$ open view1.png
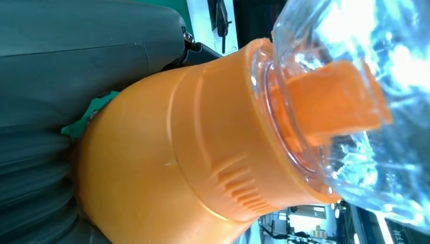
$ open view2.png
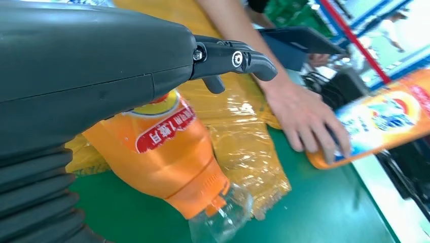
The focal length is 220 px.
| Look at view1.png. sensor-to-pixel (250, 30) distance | 1.86 meters |
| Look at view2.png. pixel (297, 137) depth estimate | 0.39 meters |
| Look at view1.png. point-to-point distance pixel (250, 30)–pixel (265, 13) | 0.19 meters |
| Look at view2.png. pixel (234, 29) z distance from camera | 0.43 meters |
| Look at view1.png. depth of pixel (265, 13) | 1.83 meters |
